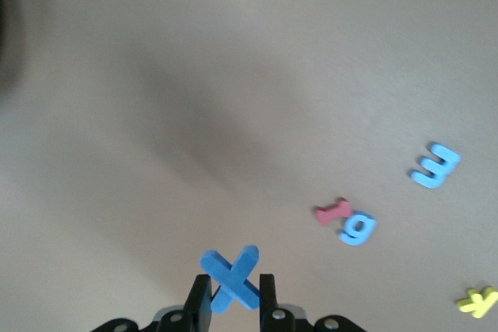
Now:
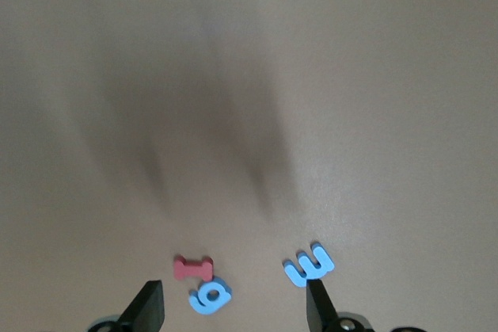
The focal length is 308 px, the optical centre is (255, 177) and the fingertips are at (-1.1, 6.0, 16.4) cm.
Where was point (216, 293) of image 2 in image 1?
[360, 224]
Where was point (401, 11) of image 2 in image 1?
out of view
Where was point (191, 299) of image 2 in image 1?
[341, 237]
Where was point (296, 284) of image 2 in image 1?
[429, 186]
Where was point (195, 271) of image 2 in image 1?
[335, 213]
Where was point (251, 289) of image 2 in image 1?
[390, 208]
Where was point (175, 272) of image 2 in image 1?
[319, 221]
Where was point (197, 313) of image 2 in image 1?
[351, 246]
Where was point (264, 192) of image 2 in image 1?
[363, 121]
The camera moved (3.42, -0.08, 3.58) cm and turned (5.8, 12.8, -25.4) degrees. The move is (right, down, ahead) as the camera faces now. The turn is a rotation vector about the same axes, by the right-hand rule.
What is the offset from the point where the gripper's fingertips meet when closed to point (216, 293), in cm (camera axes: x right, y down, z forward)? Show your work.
In image 1: (360, 224)
Lens distortion: small
Corrected for the turn = (360, 224) rotated by (-5.8, -12.8, 25.4) degrees = (255, 279)
Disparity in x = 255 − 216 = 39 px
Pixels from centre = 255 − 255 = 0 px
Depth = (focal length × move right − pixels from centre × move ahead) ÷ disparity = (308 × 3.42 − 0 × 3.58) ÷ 39 = (1053.36 − 0) ÷ 39 = 1053.36 ÷ 39 = 27.0 cm
Right of the camera = (x − centre x) × depth ÷ focal length = (216 − 255) × 27.0 ÷ 308 = -3.4 cm
Down from the camera = (y − centre y) × depth ÷ focal length = (293 − 177) × 27.0 ÷ 308 = 10.2 cm
From the fingertips = (right, down, depth) − fingertips = (-3.4, 10.2, 27.0) − (-1.1, 6.0, 16.4) = (-2.3, 4.2, 10.6) cm
Is that point where the fingertips would close? no
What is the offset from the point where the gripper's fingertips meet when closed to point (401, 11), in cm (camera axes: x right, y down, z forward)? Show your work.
In image 1: out of view, so can't triangulate
Depth ≈ 22.4 cm
Right of the camera ≈ 10.8 cm
Down from the camera ≈ -12.3 cm
From the fingertips = (right, down, depth) − fingertips = (10.8, -12.3, 22.4) − (-1.1, 6.0, 16.4) = (11.9, -18.3, 6.0) cm
Is that point where the fingertips would close? no
